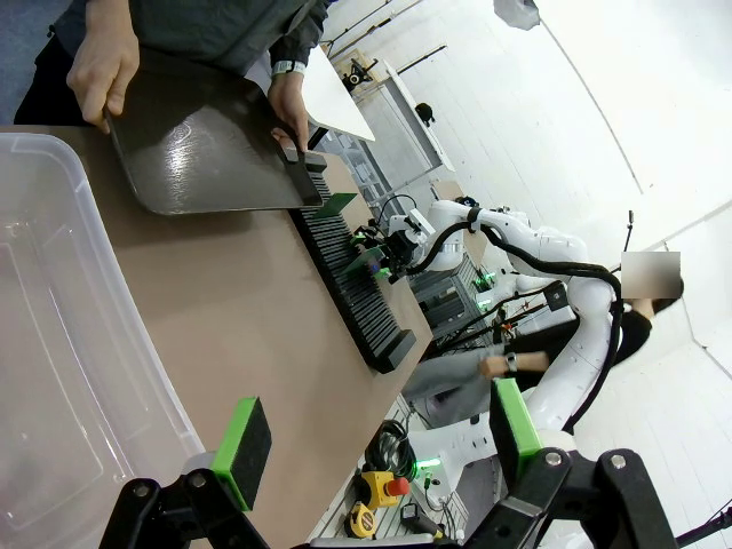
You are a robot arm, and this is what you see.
**How far off is the spot at pixel [641, 503] from whoever took this picture? (in meters) Answer in a sentence.**
The camera sees the spot at pixel [641, 503] at a depth of 0.08 m.

**What's the as-the-crow-flies distance from the spot at pixel [428, 190] to the spot at pixel [639, 236]? (in meters) Answer in a sentence.**
The distance of the spot at pixel [428, 190] from the spot at pixel [639, 236] is about 1.73 m.

**depth of the spot at pixel [701, 353]
(in meters) Answer in a sentence.**
Seen from the camera, the spot at pixel [701, 353] lies at a depth of 2.49 m.

**The spot at pixel [428, 190] — depth? (in meters) Answer in a sentence.**
The estimated depth of the spot at pixel [428, 190] from the camera is 2.98 m.

